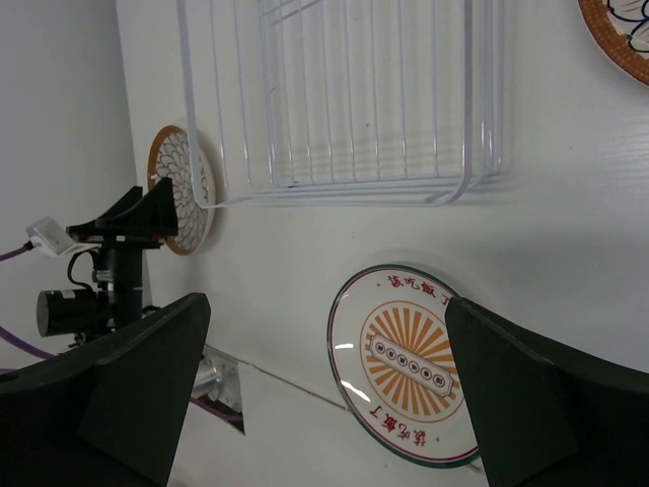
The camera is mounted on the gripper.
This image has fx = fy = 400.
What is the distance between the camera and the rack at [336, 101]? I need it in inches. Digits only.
16.5

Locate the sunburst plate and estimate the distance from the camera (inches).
[406, 364], 15.7 inches

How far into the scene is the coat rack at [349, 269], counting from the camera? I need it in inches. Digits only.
not found

